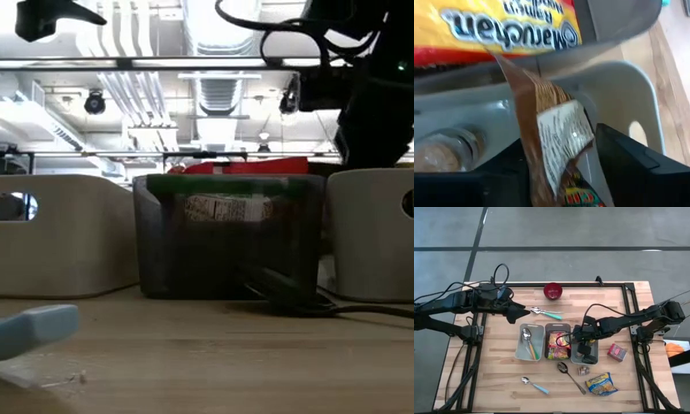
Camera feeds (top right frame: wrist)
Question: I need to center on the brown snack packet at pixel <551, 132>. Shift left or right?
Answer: Left, as far as I can tell.

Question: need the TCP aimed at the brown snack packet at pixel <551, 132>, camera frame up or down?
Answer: It's up.

